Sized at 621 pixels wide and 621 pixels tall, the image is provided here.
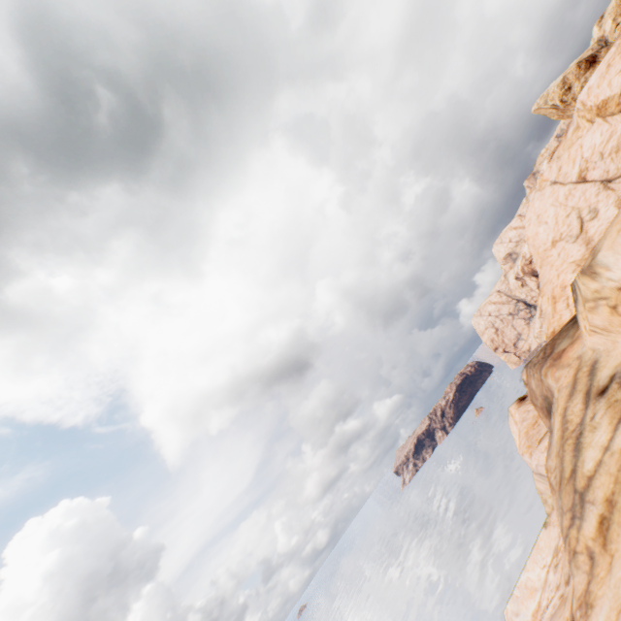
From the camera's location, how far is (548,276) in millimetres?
18750

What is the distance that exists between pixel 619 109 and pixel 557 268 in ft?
25.8

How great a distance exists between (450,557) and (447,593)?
1110 centimetres

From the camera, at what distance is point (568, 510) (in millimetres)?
7344

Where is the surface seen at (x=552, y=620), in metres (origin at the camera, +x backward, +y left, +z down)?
(-9.20, -7.18, 9.19)

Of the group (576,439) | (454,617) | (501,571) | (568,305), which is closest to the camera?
(576,439)

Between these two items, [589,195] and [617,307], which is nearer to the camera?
[617,307]

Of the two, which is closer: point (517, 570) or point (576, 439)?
point (576, 439)

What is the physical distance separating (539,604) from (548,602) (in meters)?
2.23

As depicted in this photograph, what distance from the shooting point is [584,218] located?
16797 mm

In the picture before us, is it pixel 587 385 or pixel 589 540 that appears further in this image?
pixel 587 385

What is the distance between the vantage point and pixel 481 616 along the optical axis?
49812 mm

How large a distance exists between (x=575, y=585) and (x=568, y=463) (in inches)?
106

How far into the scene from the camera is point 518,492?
65188 millimetres

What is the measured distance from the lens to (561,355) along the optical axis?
10758 millimetres

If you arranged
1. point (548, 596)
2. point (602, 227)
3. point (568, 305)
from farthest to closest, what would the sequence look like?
1. point (568, 305)
2. point (602, 227)
3. point (548, 596)

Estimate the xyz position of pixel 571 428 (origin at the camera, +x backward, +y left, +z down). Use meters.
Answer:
(-8.49, -7.13, 3.22)

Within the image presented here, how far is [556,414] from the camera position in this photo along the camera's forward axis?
9.53m

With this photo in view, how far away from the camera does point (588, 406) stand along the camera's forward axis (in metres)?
8.20

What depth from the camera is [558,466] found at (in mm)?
8523

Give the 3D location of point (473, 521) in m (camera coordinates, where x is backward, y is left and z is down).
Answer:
(-75.62, -39.82, 51.40)

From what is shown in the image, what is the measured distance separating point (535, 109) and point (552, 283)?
90.7 meters

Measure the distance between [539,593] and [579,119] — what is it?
23.3 metres
